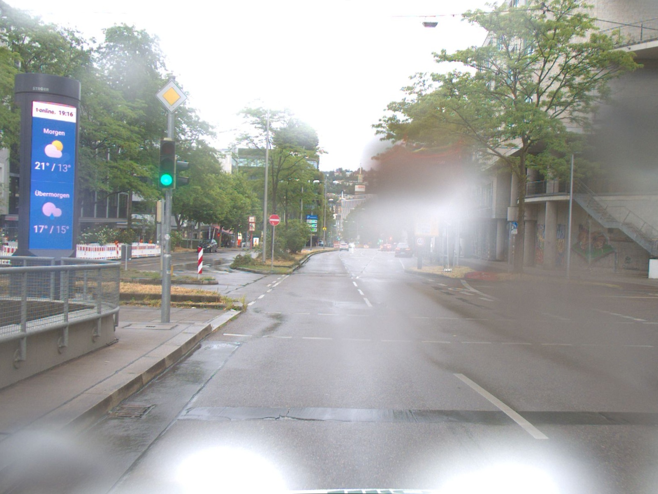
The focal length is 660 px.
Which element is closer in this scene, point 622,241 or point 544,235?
point 622,241

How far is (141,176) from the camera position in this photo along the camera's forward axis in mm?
52179

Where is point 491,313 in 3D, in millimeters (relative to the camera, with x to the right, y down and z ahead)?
(4149, 1625, 16891)

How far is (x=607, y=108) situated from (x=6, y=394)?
41420 millimetres

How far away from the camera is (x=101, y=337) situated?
8.61m

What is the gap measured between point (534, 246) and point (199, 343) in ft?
149

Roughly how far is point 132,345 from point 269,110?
3578 centimetres

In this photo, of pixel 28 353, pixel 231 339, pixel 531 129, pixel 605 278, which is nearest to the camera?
pixel 28 353

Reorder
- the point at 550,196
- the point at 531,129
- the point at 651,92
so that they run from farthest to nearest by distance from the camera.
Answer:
the point at 550,196, the point at 651,92, the point at 531,129

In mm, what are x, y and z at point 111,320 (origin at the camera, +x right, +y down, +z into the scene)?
(-2944, 945, 9061)

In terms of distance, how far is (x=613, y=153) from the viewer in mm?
51333

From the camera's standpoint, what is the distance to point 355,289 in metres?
25.2

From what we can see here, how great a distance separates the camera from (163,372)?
27.1 feet

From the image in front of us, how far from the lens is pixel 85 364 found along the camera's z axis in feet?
25.2

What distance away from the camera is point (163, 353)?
28.5 feet

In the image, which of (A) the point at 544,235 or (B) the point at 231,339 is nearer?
(B) the point at 231,339

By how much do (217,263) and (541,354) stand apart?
18324 mm

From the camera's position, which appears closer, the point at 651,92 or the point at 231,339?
the point at 231,339

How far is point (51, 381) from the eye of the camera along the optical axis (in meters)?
6.83

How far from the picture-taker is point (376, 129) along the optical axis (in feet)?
150

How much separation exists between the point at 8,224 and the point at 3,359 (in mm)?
41593

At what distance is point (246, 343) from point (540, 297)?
15436mm

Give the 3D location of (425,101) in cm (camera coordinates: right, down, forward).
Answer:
(438, -627, 2999)
